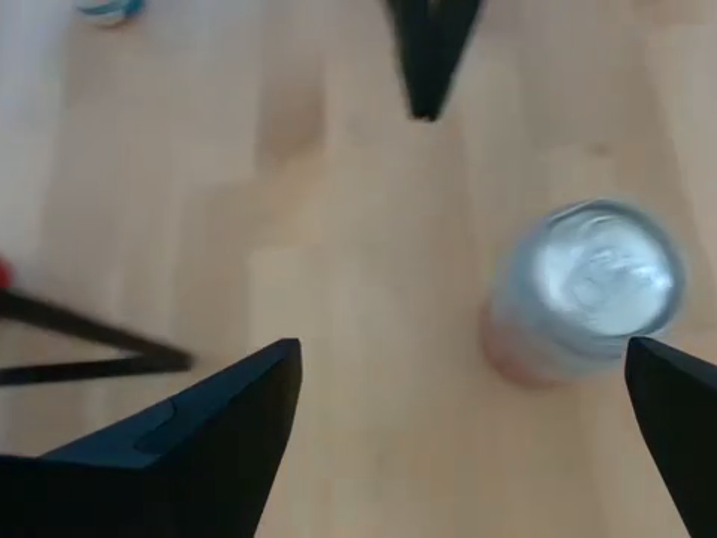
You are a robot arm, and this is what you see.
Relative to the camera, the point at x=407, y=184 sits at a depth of 314 mm.
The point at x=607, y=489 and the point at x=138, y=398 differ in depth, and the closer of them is the point at x=607, y=489.
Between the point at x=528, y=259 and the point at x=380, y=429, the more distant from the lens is the point at x=380, y=429.
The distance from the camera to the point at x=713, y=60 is 319 mm.
